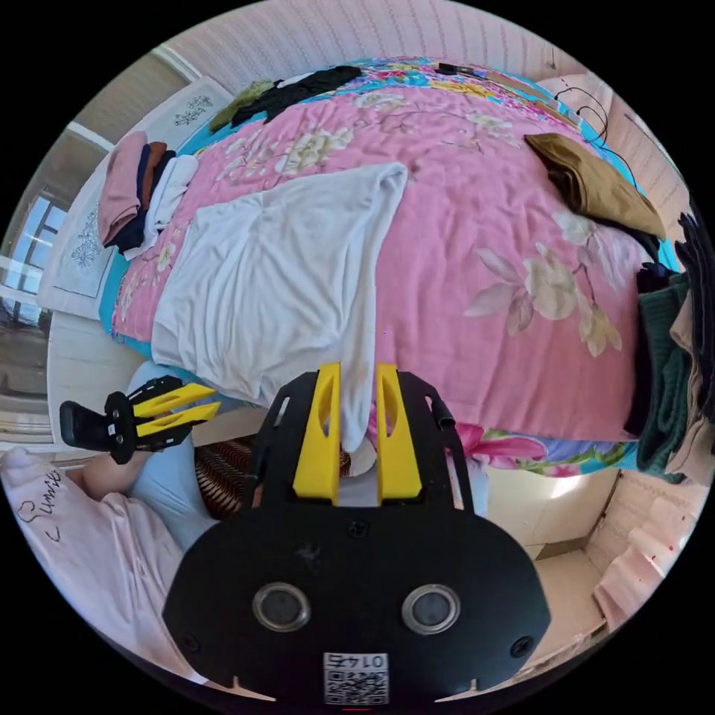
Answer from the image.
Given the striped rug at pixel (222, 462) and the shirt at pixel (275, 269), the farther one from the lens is the striped rug.
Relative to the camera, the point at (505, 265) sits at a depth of 7 in.
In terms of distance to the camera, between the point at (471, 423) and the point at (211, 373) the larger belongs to the point at (211, 373).
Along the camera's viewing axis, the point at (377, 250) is 8 in out.
